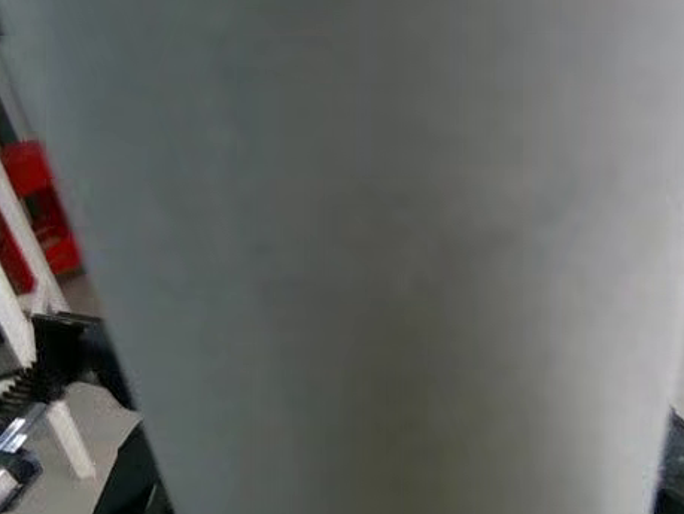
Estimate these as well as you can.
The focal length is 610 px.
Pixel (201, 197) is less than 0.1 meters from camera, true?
Yes.
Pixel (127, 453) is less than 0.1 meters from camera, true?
Yes.
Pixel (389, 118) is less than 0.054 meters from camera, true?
Yes.
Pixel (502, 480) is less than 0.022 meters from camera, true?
No.
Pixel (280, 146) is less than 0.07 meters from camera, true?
Yes.
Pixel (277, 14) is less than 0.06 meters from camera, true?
Yes.
